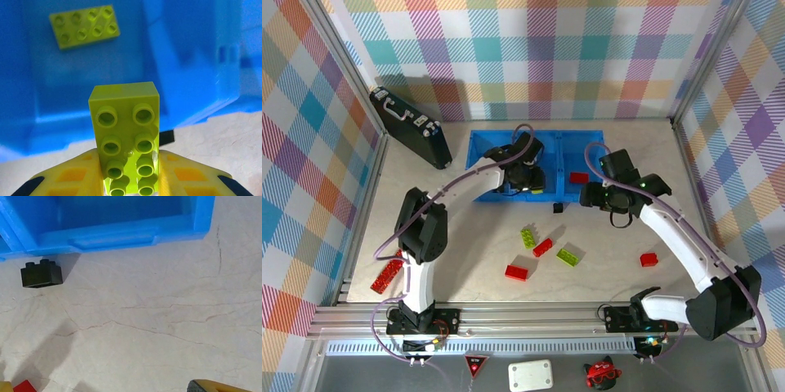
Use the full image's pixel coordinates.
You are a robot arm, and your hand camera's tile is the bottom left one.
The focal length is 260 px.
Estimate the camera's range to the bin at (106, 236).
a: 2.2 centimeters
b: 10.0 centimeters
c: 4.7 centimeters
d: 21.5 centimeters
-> d
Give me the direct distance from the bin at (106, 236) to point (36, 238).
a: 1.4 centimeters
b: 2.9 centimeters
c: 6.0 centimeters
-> c
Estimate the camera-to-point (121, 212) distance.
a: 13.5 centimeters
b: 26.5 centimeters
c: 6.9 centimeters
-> b
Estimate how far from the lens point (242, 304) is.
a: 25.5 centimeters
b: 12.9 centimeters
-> a
